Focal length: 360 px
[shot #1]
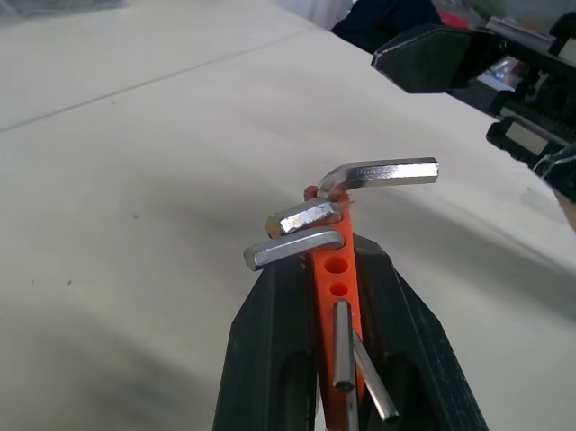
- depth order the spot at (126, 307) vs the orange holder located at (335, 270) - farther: The spot at (126, 307).
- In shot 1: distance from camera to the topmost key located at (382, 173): 8 cm.
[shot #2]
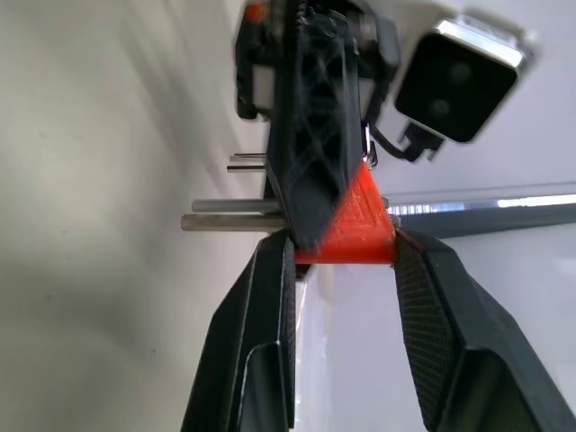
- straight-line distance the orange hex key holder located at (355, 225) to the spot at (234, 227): 4 cm.
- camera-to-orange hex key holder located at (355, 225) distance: 10 cm.
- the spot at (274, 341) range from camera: 6 cm.
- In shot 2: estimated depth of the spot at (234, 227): 11 cm.
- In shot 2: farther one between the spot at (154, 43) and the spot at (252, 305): The spot at (154, 43).
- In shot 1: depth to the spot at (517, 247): 28 cm.
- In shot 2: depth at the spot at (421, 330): 7 cm.
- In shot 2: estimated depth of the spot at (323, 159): 10 cm.
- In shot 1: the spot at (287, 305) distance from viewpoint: 7 cm.
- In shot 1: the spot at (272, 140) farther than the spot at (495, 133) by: 10 cm.
